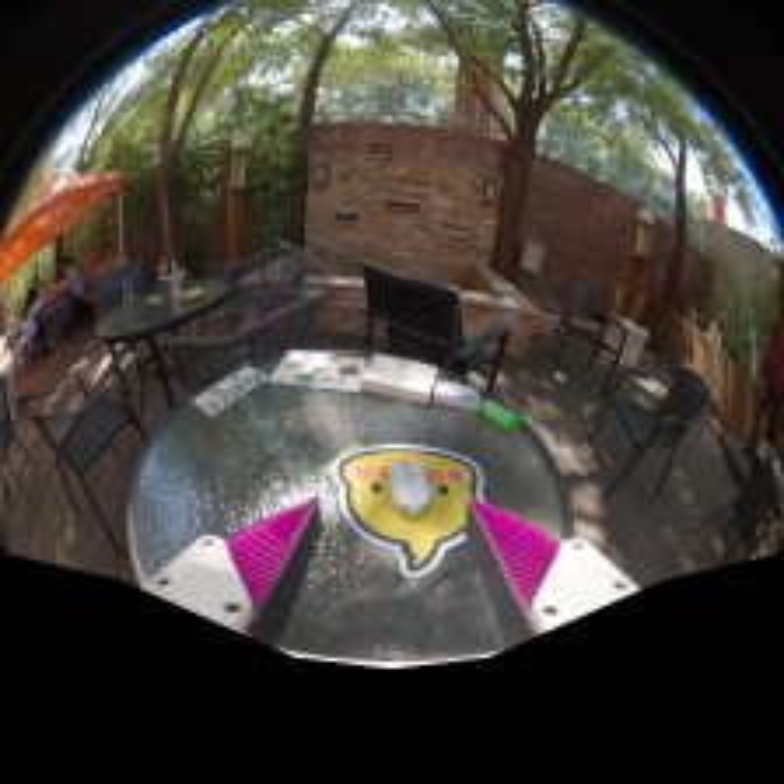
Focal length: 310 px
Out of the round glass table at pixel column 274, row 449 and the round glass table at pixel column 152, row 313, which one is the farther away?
The round glass table at pixel column 152, row 313
